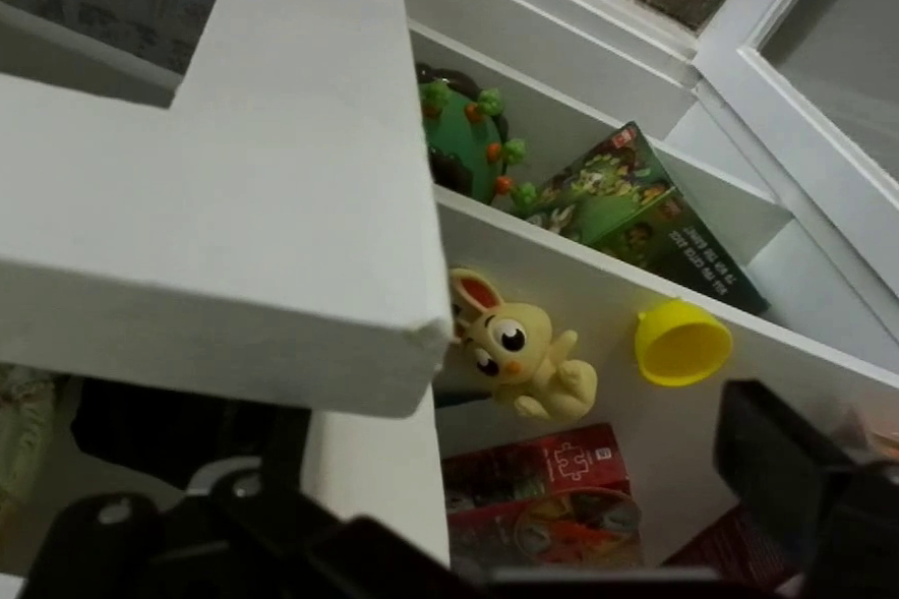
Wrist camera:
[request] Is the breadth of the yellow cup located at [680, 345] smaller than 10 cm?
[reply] yes
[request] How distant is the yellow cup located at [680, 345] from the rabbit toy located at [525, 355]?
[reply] ~111 mm
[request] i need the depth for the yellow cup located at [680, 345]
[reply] ~493 mm
